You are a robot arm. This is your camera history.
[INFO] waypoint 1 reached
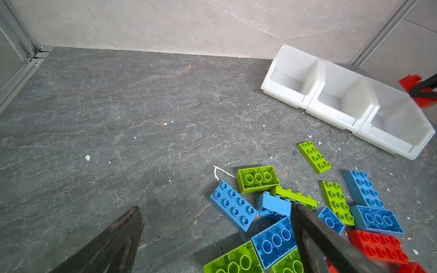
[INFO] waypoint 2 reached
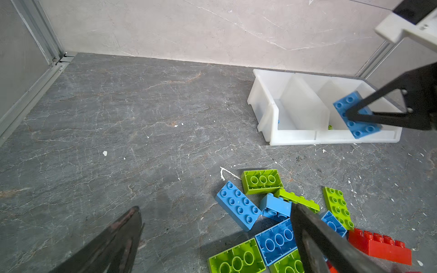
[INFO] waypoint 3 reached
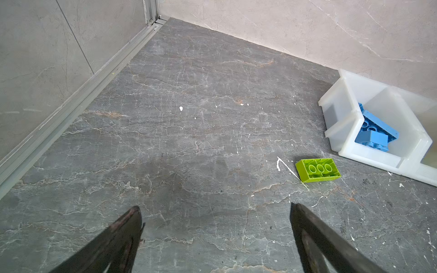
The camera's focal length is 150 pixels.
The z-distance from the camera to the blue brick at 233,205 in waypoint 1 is 22 centimeters.
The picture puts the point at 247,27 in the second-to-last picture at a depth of 49 centimeters.
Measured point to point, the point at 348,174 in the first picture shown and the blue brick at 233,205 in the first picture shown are 25 centimeters apart.
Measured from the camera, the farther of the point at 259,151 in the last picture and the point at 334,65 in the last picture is the point at 334,65 in the last picture.
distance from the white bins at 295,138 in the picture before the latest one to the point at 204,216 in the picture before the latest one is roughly 23 centimeters
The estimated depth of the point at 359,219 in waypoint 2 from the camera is 28 centimeters.
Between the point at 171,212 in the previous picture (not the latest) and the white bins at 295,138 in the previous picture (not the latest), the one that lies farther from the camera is the white bins at 295,138 in the previous picture (not the latest).
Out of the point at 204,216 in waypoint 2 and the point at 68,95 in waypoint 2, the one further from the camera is the point at 68,95 in waypoint 2.
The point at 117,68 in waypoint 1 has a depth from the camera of 38 centimeters.
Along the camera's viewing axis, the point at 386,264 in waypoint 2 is 24 centimeters out.
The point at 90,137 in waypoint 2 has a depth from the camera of 28 centimeters.
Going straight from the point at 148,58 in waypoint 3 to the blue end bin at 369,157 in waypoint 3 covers 49 centimeters.
